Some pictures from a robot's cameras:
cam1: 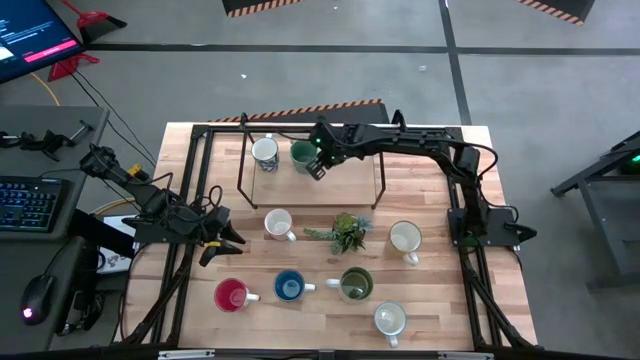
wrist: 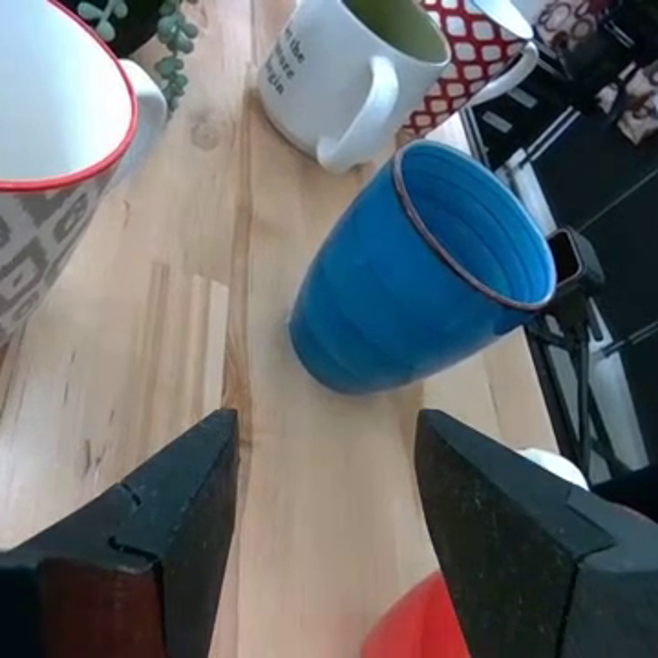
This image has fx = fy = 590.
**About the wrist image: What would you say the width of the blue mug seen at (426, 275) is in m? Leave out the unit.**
0.080

